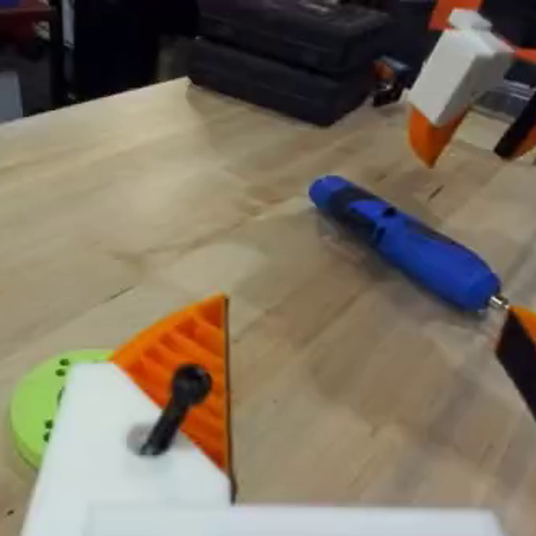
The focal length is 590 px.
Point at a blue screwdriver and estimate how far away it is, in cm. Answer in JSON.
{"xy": [442, 265], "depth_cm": 48.3}
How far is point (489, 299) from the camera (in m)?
0.479
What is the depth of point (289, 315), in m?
0.462
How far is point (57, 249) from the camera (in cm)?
49.4
